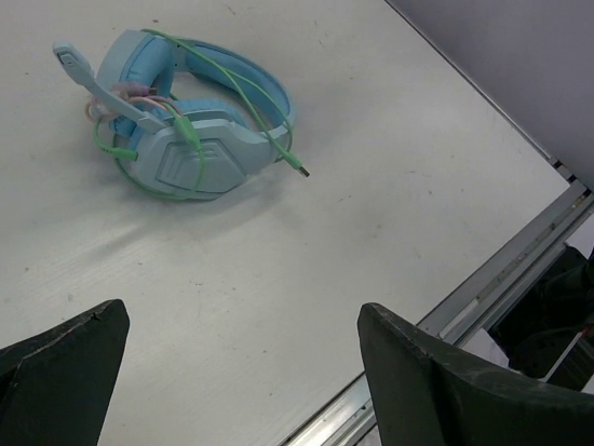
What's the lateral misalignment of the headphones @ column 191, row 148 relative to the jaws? left: 51 millimetres
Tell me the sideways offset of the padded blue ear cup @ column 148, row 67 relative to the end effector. left: 90 millimetres
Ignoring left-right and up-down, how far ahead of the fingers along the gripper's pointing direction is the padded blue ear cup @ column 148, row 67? 280 millimetres
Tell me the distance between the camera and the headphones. 355 millimetres
